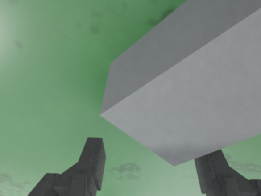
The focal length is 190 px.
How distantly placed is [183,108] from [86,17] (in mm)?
61

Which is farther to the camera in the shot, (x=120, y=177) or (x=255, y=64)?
(x=120, y=177)

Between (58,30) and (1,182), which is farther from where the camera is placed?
(1,182)

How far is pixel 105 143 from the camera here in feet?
0.514

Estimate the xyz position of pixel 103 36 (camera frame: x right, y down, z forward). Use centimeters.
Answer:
(-1.4, -3.1, 9.4)

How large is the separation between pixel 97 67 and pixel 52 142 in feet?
0.289

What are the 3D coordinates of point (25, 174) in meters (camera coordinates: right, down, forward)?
(-0.111, 0.081, 0.199)

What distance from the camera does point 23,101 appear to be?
127 mm

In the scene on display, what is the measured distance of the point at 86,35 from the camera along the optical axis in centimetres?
9.4

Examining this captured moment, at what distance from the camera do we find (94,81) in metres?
0.113

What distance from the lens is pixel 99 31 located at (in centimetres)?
9.2

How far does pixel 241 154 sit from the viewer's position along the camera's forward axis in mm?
161

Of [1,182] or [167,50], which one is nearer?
[167,50]

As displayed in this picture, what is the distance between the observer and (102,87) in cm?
11.6

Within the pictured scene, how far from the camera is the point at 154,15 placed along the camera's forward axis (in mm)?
86

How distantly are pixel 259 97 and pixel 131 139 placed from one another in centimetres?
10.4

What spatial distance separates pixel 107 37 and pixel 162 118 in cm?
5.0
